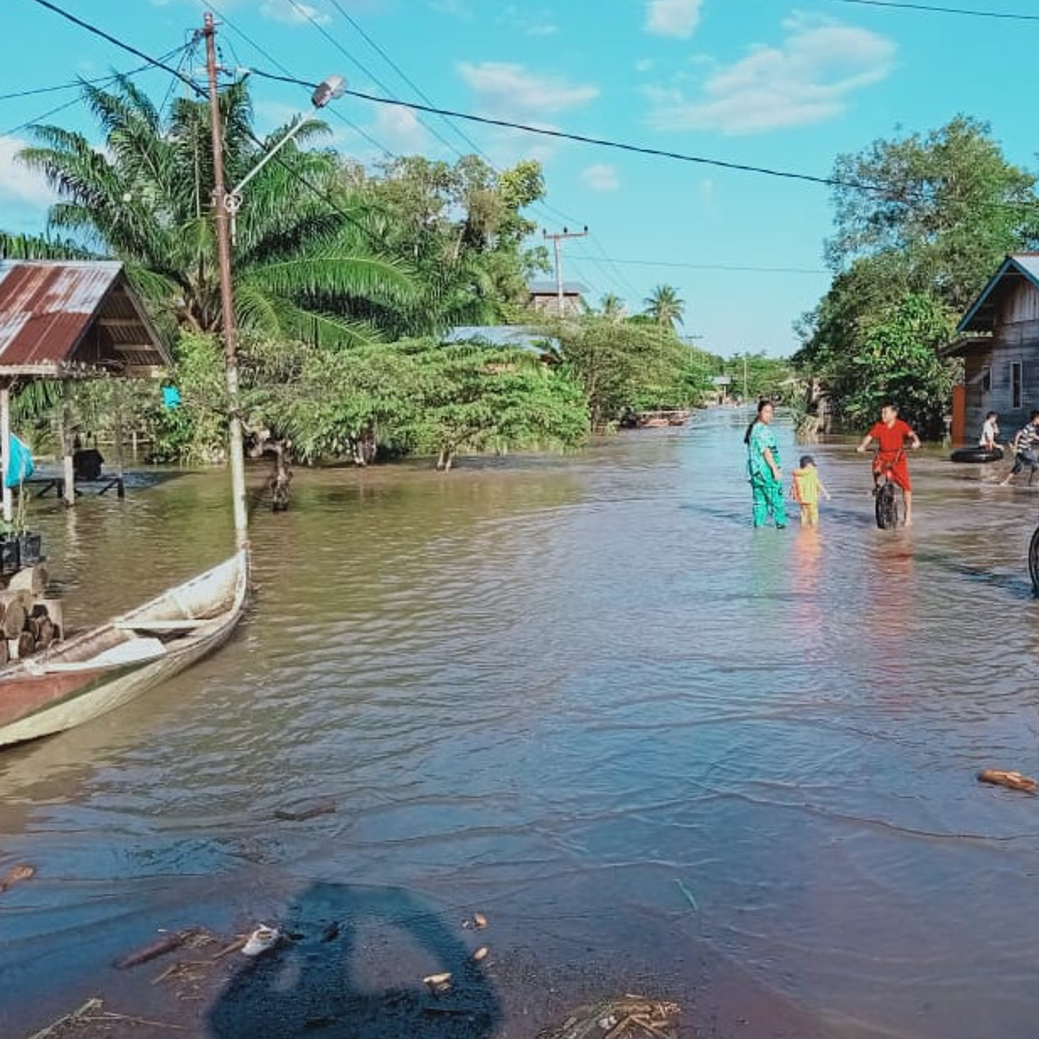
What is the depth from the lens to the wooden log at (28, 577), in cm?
899.2
